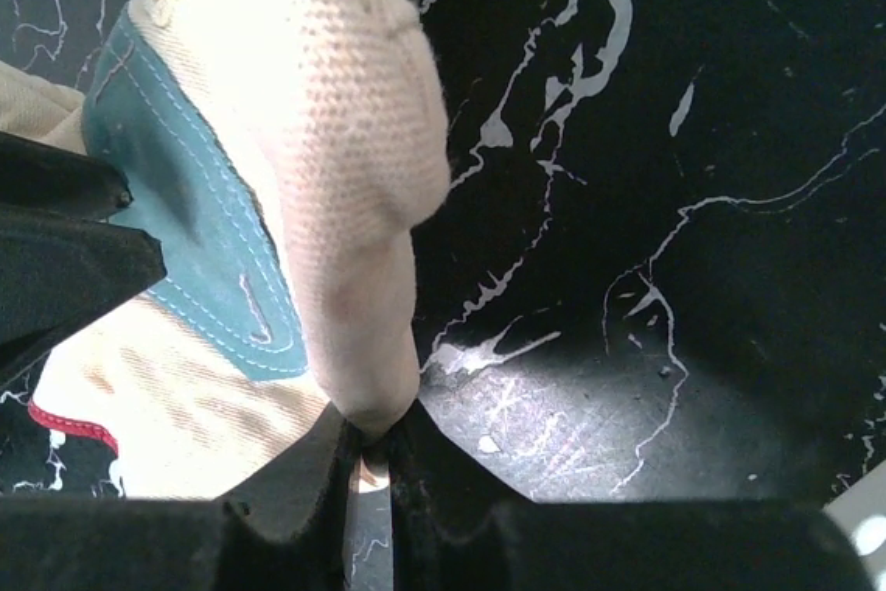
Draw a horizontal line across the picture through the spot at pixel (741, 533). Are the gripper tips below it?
No.

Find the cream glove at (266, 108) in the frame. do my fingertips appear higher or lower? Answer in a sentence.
The fingertips are lower in the frame.

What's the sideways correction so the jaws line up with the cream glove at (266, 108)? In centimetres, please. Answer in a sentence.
The side offset from the fingertips to the cream glove at (266, 108) works out to 1.4 centimetres left.

